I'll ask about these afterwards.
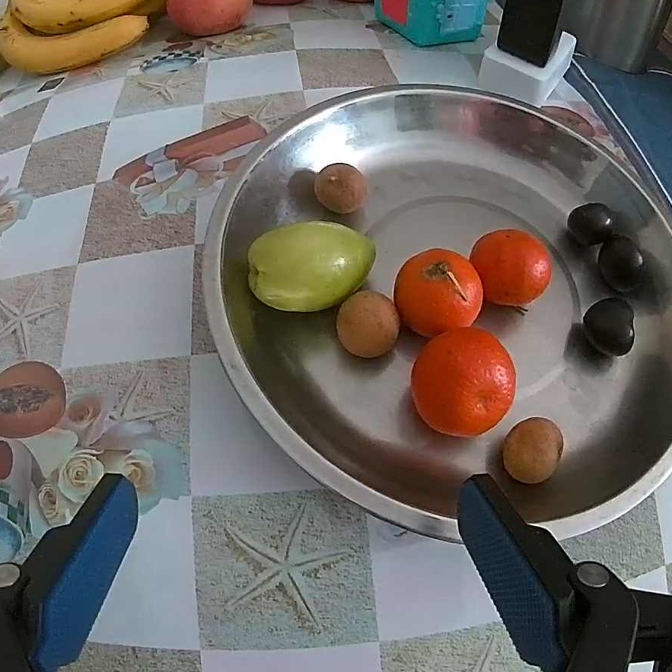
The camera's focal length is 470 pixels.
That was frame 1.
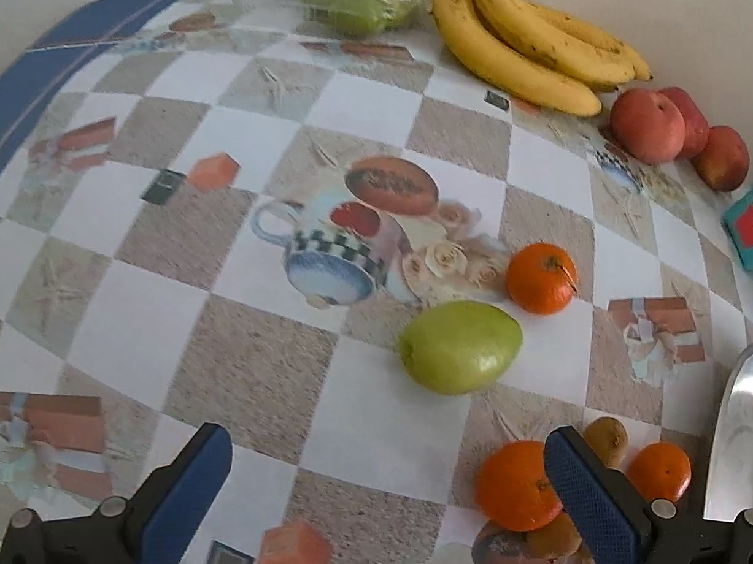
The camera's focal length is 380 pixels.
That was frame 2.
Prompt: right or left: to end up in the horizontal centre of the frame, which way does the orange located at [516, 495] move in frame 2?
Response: left

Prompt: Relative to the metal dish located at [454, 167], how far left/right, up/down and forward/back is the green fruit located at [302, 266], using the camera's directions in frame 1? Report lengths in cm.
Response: left by 8.7 centimeters, down by 7.2 centimeters, back by 5.8 centimeters

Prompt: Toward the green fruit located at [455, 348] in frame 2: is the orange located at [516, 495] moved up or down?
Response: up

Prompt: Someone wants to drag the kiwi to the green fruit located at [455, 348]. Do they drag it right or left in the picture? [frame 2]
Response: left

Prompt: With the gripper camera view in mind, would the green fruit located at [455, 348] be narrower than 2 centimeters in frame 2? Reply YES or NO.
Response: NO

